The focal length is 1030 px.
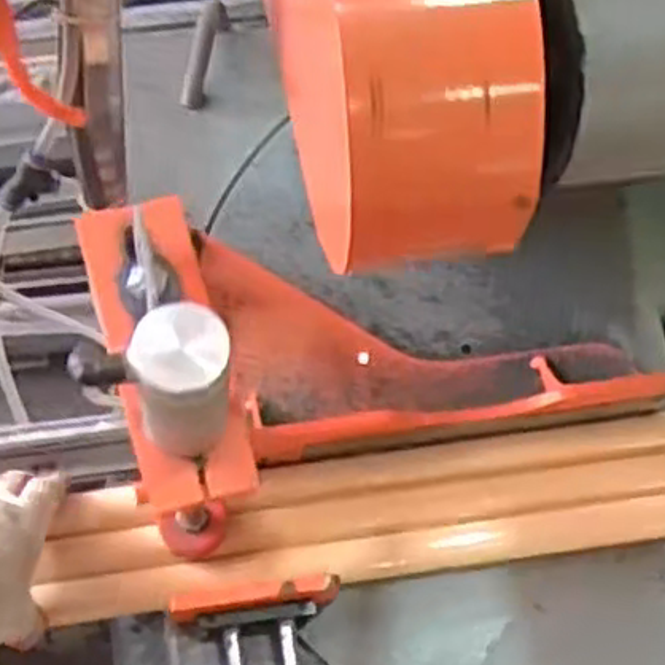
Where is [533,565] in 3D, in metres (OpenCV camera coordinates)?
(0.131, 0.153, 0.672)

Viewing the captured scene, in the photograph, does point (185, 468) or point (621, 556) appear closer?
point (185, 468)

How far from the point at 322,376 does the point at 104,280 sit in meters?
0.254

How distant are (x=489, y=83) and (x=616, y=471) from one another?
0.412 meters

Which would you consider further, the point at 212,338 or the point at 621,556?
the point at 621,556

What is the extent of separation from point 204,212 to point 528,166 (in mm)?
444

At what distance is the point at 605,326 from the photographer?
0.745 metres

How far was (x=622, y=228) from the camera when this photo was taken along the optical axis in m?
0.747

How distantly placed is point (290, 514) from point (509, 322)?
0.718 feet

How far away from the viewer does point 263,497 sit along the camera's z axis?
64.7 cm

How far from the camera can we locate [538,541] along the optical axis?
2.202 ft

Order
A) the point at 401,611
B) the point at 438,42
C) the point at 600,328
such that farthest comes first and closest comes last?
the point at 600,328 > the point at 401,611 > the point at 438,42

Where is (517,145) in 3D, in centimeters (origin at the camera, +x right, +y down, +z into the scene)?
(5.9, -5.9, 34.2)

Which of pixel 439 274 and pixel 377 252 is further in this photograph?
pixel 439 274

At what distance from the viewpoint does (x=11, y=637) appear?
0.547 m

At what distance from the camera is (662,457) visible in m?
0.686

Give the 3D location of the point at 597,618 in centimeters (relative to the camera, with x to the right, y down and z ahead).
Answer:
(17.0, 18.4, 66.1)

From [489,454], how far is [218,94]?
0.347 meters

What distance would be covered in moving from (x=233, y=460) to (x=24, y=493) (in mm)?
209

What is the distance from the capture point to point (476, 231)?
359mm

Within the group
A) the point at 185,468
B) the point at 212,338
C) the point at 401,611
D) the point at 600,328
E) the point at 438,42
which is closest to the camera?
the point at 438,42

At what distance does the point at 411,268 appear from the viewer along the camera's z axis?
753 mm

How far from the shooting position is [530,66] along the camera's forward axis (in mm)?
333
